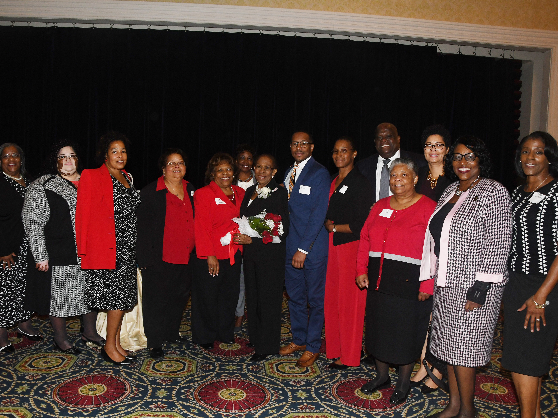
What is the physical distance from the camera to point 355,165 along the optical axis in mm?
3595

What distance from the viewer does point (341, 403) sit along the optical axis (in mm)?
2811

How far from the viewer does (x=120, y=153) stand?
3.29 m

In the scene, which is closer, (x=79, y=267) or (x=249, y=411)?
(x=249, y=411)

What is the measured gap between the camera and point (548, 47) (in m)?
7.61

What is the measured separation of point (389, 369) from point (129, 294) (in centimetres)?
228

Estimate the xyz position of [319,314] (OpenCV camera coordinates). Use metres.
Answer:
(0.34, 0.90, 3.42)

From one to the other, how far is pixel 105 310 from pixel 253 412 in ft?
4.80

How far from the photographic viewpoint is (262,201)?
11.1 feet

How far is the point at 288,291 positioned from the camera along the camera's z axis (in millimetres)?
3518

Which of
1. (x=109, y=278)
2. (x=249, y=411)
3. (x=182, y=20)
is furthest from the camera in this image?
(x=182, y=20)

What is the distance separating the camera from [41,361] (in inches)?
131

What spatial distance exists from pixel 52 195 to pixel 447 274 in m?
3.08

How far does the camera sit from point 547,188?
2.28m

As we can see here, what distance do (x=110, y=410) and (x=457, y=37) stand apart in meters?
7.73

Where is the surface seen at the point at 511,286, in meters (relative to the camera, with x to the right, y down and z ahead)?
(1.36, 0.45, 2.38)

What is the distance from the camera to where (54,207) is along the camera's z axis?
329cm

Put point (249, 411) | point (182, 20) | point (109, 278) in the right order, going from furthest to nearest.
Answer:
point (182, 20)
point (109, 278)
point (249, 411)

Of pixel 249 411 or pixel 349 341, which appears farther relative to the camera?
pixel 349 341

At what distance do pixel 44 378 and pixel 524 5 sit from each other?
9.13 m

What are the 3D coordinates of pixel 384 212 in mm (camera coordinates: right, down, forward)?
(742, 23, 2831)

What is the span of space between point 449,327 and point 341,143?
5.37ft

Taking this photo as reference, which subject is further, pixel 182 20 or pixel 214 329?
pixel 182 20
